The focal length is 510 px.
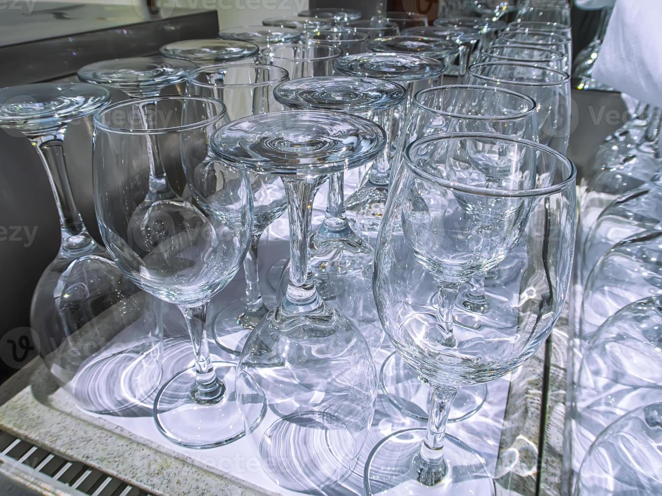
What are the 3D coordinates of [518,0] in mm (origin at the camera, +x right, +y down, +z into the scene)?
(381, -504, 1039)

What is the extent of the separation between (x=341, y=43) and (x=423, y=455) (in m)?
0.46

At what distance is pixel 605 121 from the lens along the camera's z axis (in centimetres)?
80

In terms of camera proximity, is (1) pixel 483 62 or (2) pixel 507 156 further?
(1) pixel 483 62

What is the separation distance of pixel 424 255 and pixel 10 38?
1.60 feet

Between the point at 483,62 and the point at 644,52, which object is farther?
the point at 483,62

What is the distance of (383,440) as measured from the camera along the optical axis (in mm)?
354

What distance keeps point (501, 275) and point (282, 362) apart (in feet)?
0.74

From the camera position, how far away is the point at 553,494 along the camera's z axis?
31 centimetres

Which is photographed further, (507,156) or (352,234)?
(352,234)

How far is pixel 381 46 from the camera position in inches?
22.5

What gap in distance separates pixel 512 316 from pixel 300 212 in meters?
0.14

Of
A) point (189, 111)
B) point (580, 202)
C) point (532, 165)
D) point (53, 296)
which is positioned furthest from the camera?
point (580, 202)

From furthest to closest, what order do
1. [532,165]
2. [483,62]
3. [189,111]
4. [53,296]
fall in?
[483,62]
[53,296]
[189,111]
[532,165]

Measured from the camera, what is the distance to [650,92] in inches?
13.5

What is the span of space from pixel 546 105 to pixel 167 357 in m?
0.39

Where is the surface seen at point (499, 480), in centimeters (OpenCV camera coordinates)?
(11, 15, 33)

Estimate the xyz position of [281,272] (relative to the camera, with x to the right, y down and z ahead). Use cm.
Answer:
(-5, 2, 51)

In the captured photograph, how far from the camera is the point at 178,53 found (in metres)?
0.54

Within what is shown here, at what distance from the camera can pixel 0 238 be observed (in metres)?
0.48

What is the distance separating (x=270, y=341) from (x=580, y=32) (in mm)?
889

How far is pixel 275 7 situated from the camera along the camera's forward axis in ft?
3.54

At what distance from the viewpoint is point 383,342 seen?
441mm
